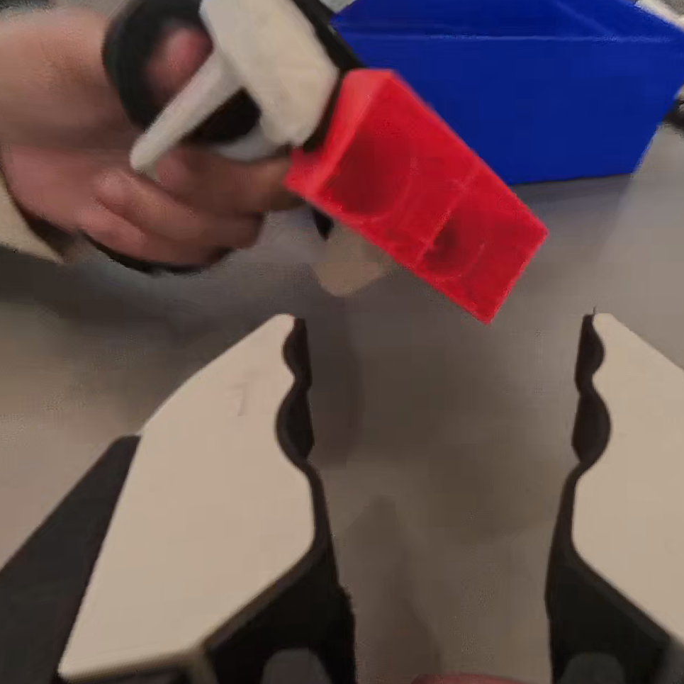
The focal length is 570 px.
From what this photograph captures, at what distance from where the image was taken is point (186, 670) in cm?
6.3

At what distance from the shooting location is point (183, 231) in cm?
22.8

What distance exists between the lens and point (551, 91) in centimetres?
35.4

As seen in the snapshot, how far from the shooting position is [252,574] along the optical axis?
0.233ft

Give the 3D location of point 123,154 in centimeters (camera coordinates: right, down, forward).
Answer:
(-8.0, -7.2, 24.4)

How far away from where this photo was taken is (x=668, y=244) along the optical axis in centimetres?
35.8

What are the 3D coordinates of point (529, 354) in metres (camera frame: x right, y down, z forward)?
(0.097, 0.006, 0.279)

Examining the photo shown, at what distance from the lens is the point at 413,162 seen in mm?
131

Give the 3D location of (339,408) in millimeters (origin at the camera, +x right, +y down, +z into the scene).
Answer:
(1, 29, 253)

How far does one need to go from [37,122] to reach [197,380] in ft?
0.57

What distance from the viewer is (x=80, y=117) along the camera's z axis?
0.23 metres

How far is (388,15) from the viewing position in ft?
1.62

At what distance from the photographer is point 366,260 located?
214mm
